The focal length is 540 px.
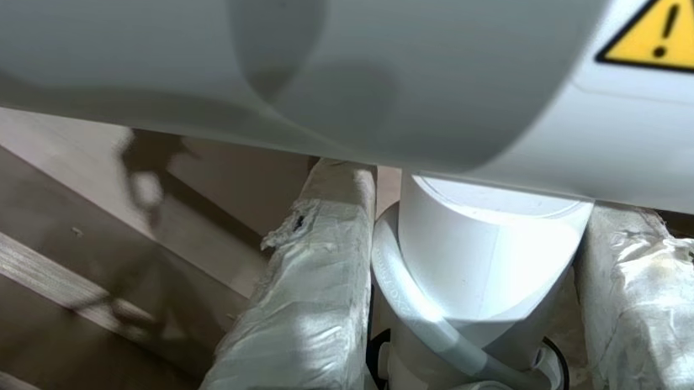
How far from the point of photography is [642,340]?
0.269 ft

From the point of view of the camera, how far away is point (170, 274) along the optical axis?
37.6cm

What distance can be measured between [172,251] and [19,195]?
9.6 cm

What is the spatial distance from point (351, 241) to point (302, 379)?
30mm

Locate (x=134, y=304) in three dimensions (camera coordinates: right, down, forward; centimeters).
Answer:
(-11.8, 6.2, 32.3)

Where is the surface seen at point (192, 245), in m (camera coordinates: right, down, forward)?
(-0.106, 0.034, 0.393)

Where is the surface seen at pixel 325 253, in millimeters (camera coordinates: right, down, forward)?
(-4, 11, 102)

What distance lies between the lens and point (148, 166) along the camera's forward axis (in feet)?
1.241

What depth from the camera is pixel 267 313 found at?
0.090 m

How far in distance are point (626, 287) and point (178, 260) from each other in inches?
13.58

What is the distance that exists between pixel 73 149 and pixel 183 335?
0.141 metres

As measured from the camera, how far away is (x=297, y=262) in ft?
0.325

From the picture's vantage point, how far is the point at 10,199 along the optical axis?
32.2 centimetres

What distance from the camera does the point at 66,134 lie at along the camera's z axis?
366 millimetres

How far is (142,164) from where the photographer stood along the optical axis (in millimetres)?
377

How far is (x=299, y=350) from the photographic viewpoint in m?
0.085
